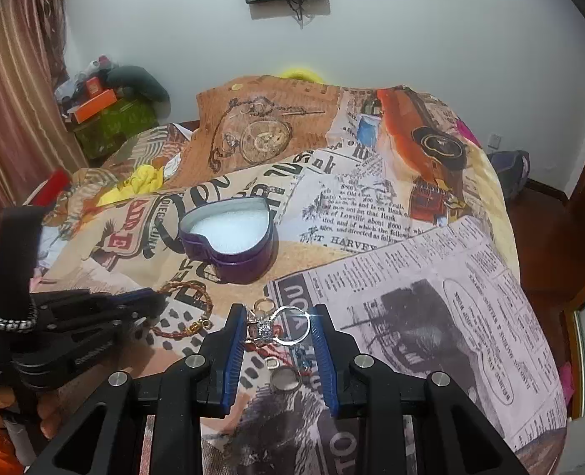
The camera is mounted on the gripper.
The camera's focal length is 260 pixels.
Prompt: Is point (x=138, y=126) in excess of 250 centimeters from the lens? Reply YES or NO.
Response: NO

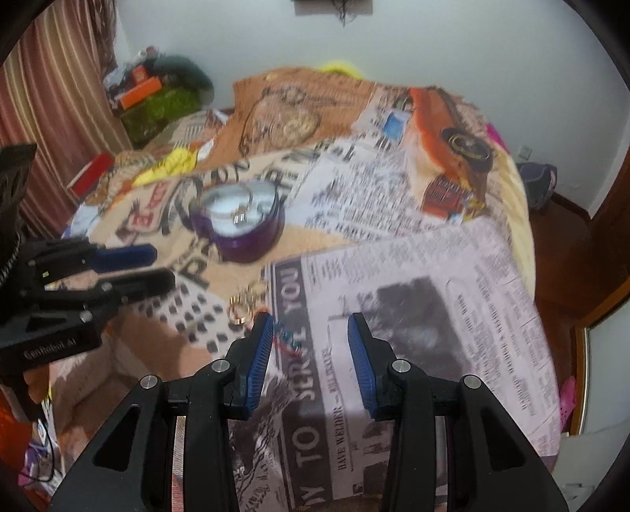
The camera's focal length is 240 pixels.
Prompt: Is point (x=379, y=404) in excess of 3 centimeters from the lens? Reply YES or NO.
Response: YES

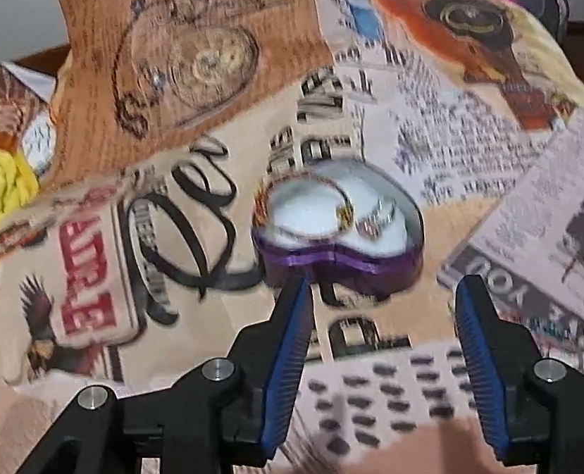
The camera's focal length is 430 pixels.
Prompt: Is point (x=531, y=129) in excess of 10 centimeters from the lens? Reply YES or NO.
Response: YES

